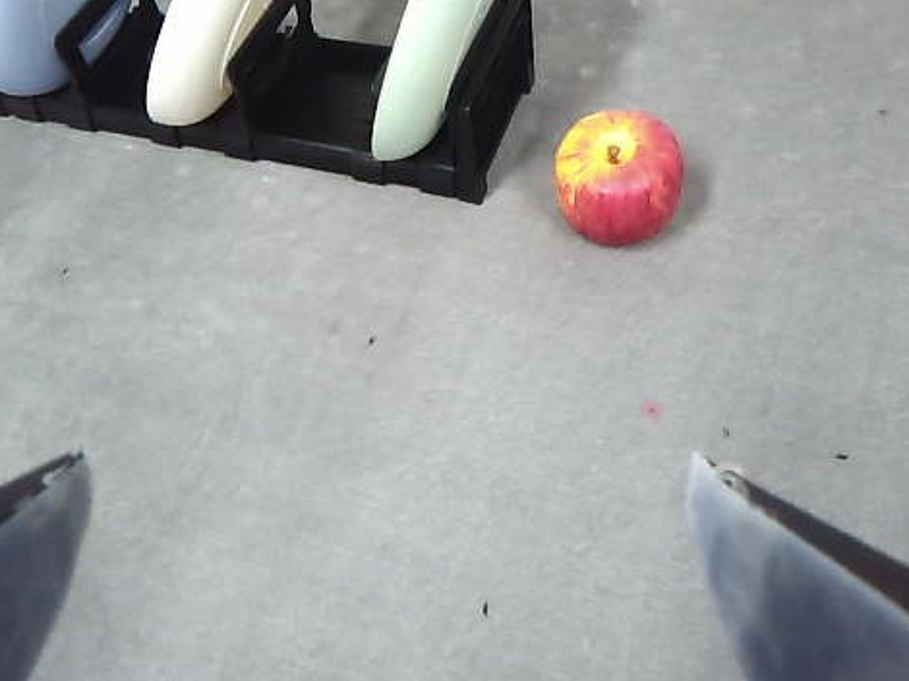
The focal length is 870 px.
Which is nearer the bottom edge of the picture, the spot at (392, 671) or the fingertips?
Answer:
the spot at (392, 671)
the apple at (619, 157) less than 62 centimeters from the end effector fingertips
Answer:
yes
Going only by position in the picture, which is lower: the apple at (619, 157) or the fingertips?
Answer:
the fingertips
